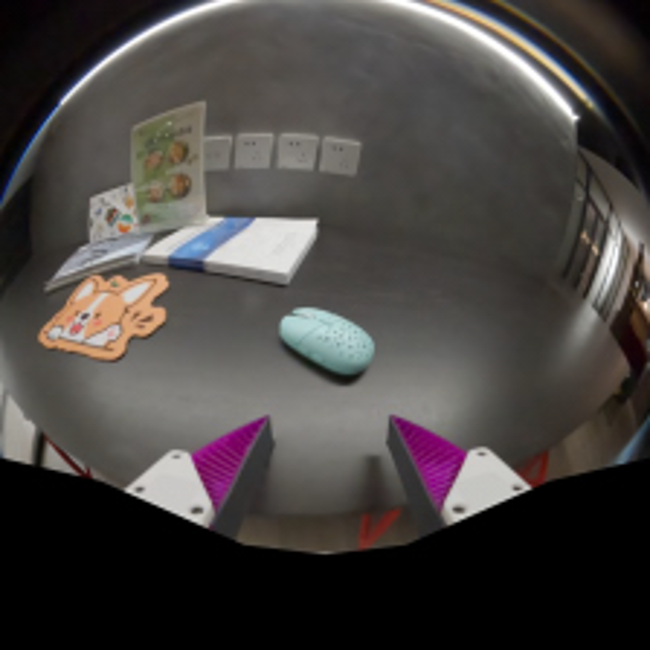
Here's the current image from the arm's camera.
Input: What's farther from the viewpoint: the point at [251, 178] or the point at [535, 393]?
Output: Looks like the point at [251, 178].
Input: what is distance of the point at [210, 187] to the camera
Measure in inches.
Output: The camera is 20.2 inches from the point at [210, 187].
Input: Please report the distance between the lens and the point at [120, 361]. Measure in inches.
Output: 8.3 inches from the camera.
Input: Tell which is farther away: the point at [465, 230] or the point at [163, 248].
Output: the point at [465, 230]
Input: How far off is the point at [535, 393] from the point at [152, 169] in inches?
Output: That's roughly 33.2 inches.
Input: What's the spatial distance between the point at [163, 248] and the point at [251, 178] in inches?
Output: I get 10.6 inches.
Input: Looking at this photo, what's the depth of the point at [152, 169] in inches?
Output: Roughly 15.5 inches from the viewpoint.
